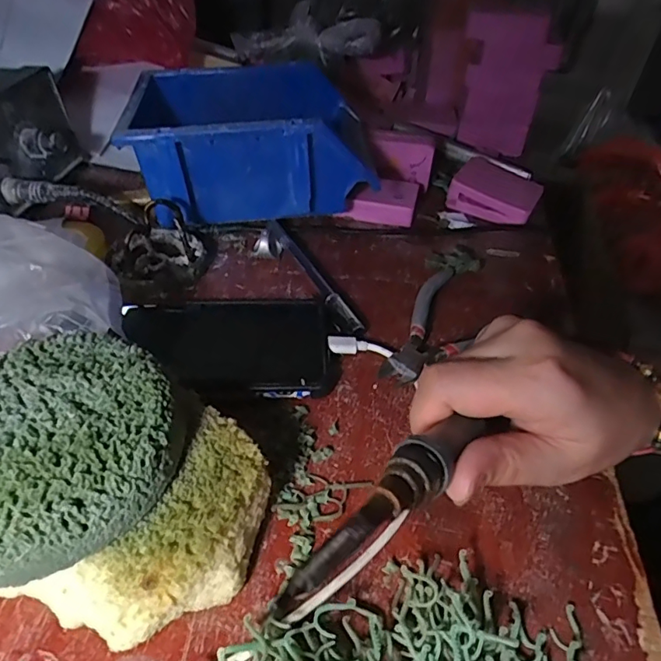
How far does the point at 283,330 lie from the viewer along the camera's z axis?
0.320 m

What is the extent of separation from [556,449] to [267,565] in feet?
0.433

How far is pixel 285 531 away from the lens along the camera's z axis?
23.1 centimetres

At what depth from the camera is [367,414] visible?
282 mm

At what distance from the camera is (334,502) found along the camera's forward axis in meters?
0.241

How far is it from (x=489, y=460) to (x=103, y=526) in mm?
140

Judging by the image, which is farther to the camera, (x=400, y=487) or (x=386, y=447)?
(x=386, y=447)

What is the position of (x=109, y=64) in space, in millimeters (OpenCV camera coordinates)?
(-219, -262, 504)

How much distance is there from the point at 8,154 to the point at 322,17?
0.328m

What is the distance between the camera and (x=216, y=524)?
0.194 meters

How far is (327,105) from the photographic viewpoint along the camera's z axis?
420 millimetres

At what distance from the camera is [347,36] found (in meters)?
0.485

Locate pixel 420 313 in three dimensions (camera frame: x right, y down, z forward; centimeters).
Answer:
(5.8, -1.1, 32.7)

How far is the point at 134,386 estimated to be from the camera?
205mm

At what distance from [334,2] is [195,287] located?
34.8 cm

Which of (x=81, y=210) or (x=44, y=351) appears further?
(x=81, y=210)

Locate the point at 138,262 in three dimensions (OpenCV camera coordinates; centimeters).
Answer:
(-13.6, -4.8, 35.9)

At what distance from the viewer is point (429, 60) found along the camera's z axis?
527 mm

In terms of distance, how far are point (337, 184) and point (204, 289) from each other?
0.123 metres

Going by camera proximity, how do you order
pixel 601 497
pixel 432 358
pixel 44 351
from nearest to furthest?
pixel 44 351, pixel 601 497, pixel 432 358

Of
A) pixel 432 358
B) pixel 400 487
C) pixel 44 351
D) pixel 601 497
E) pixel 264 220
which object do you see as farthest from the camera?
pixel 264 220

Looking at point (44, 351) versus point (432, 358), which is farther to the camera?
point (432, 358)

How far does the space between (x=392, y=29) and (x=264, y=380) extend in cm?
43.1
